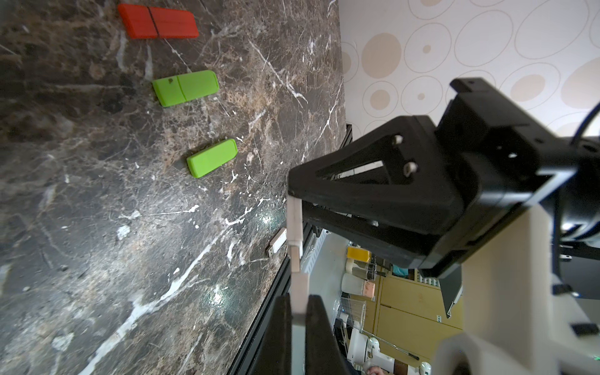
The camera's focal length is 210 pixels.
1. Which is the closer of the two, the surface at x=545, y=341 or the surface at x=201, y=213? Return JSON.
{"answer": "surface at x=545, y=341"}
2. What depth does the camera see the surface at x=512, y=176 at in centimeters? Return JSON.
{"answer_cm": 8.1}
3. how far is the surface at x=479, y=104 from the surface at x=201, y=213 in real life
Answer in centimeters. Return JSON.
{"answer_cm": 21.5}
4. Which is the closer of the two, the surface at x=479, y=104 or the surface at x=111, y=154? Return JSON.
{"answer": "surface at x=479, y=104"}
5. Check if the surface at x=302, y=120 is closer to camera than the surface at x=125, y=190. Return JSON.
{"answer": false}
